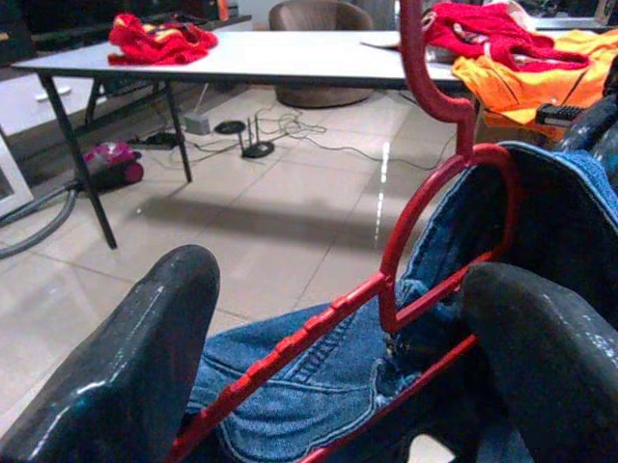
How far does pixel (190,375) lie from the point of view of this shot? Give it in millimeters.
About 77mm.

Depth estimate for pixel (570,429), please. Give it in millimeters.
About 62mm.

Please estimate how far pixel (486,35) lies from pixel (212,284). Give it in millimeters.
About 1029mm.

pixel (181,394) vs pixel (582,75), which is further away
Pixel (582,75).

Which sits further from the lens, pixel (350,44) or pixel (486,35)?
Pixel (350,44).

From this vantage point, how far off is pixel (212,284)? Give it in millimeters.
About 95mm.

